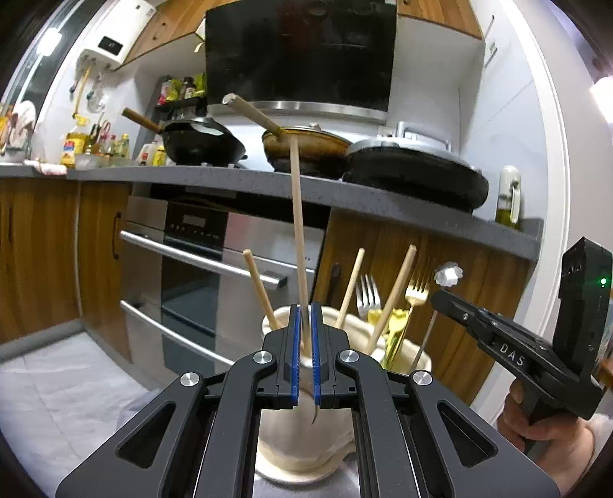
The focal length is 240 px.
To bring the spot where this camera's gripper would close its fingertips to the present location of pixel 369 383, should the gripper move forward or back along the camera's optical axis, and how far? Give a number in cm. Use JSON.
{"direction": "back", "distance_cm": 6.5}

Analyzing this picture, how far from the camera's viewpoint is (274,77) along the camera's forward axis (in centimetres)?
83.3

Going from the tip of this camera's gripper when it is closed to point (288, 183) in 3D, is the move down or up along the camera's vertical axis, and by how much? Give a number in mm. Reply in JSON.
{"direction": "up", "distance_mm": 155}

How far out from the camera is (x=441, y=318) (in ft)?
1.253

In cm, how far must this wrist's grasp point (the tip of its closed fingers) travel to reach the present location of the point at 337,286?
29.8

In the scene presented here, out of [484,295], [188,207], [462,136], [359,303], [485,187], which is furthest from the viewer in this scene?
[462,136]

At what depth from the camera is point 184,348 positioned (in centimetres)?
53.0

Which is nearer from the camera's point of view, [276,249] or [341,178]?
[276,249]

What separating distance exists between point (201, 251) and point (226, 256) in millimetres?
68

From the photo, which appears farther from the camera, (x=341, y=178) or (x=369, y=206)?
(x=341, y=178)

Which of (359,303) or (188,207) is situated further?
(188,207)

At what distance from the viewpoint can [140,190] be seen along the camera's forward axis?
56.4 cm

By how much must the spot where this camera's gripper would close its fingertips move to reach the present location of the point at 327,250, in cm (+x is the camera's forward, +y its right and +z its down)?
(29.0, 3.7, -3.9)

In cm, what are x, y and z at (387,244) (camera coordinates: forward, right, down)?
(39.4, 13.9, -1.5)

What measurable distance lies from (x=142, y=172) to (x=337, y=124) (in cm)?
80.4

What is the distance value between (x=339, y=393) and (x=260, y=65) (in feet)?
3.858

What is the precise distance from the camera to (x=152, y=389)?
61.4 centimetres

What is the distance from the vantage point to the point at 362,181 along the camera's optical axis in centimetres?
41.3

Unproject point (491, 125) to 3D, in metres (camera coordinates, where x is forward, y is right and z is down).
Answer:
(0.502, 0.597, -0.413)

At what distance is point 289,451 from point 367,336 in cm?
10.6

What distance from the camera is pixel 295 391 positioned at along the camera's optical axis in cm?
6.9

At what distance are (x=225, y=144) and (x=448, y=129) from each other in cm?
94.3

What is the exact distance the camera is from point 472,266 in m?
0.358

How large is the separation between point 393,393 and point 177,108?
4.994 feet

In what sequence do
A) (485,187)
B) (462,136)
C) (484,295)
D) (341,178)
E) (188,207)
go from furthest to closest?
(462,136)
(341,178)
(188,207)
(484,295)
(485,187)

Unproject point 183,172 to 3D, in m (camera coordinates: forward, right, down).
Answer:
(0.445, -0.270, -0.176)

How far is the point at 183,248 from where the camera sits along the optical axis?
494 mm
